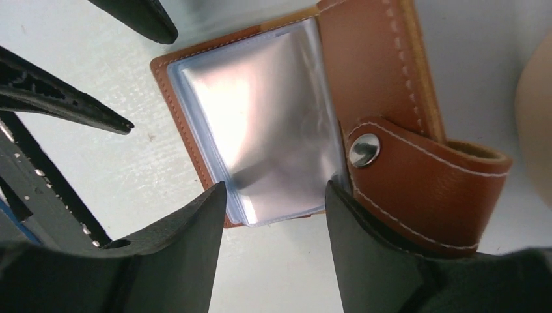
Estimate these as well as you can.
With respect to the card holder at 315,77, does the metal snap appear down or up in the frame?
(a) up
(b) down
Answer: b
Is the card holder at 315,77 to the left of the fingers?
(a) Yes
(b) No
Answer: b
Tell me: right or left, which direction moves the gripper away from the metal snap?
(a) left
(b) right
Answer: a
